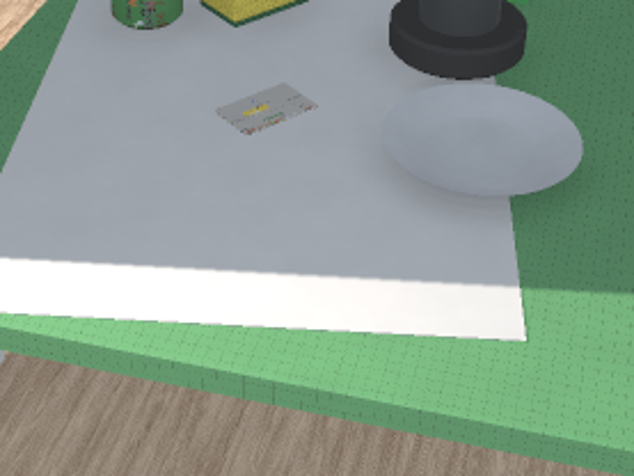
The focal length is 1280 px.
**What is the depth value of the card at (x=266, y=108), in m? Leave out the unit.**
1.22

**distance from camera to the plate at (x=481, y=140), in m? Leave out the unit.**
1.18

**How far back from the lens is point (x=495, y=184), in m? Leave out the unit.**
1.12

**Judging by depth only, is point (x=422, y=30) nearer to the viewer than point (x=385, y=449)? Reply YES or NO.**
YES

